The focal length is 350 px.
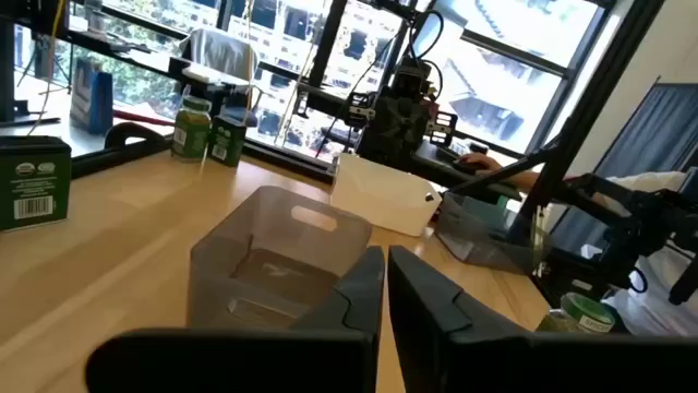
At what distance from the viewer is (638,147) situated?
2.21 m

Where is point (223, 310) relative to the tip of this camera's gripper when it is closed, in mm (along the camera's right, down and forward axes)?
(-103, 60, 144)

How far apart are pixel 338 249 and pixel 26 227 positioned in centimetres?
31.9

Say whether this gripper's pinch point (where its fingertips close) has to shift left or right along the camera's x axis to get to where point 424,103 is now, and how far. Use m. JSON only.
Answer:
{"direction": "right", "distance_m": 0.117}

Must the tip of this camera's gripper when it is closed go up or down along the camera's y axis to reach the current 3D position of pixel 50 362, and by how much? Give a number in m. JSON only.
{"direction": "down", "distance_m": 0.090}

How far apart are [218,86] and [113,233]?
6.745ft

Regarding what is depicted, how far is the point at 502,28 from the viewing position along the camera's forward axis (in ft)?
10.04

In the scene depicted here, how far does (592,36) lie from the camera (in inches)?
119.40

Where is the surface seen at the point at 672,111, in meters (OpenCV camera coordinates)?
(1.890, -0.525, 2.062)

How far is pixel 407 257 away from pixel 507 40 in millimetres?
3588

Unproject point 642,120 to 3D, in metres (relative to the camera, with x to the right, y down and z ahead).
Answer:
(1.865, -0.514, 2.240)

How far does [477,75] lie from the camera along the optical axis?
10.462ft

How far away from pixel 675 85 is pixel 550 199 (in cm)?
214.1

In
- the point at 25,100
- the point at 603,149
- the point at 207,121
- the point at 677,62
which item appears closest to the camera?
the point at 207,121

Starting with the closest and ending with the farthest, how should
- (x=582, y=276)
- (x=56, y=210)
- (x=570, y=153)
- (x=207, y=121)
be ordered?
(x=56, y=210) → (x=207, y=121) → (x=570, y=153) → (x=582, y=276)

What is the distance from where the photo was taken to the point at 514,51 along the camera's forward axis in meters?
3.11

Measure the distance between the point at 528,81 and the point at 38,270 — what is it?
11.872 ft

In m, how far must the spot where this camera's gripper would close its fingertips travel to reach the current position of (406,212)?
0.51

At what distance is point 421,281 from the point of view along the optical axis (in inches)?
3.11

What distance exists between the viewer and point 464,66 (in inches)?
124.72

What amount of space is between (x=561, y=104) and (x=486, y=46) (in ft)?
2.89

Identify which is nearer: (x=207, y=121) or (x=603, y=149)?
(x=207, y=121)

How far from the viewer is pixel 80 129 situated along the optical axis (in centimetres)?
301.5

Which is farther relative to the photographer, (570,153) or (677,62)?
(677,62)

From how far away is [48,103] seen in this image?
3.03 metres

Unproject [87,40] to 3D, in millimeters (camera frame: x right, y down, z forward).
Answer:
(-1608, -972, 2123)

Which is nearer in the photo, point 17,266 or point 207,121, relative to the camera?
point 17,266
